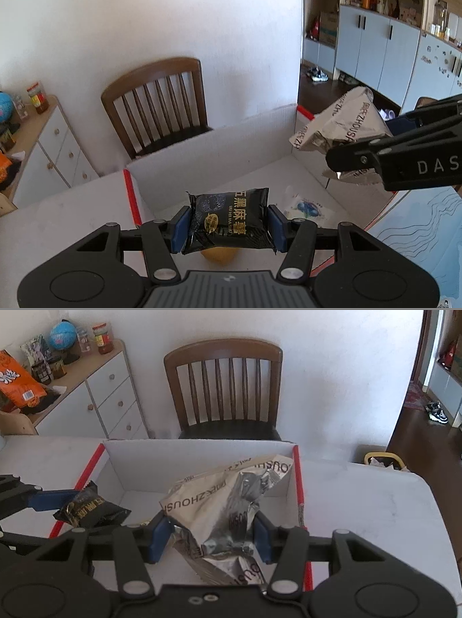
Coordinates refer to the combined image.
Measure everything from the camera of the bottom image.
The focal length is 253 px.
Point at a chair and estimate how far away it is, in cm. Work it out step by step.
Position in the image: (224, 384)
Opposite edges: (170, 388), (280, 389)
Size in the image = sqrt((280 - 170)**2 + (389 - 388)**2) = 110 px
Actual size ~ 42.9 cm
Distance = focal length * actual size / size in the image = 253 * 42.9 / 110 = 98.7 cm
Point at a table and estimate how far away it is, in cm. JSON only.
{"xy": [369, 506], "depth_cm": 33.7}
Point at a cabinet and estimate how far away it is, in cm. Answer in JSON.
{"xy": [99, 398], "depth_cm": 88.8}
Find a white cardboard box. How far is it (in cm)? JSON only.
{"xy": [204, 459], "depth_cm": 33.9}
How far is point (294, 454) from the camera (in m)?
0.296
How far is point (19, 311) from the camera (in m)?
0.697
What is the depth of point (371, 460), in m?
1.010
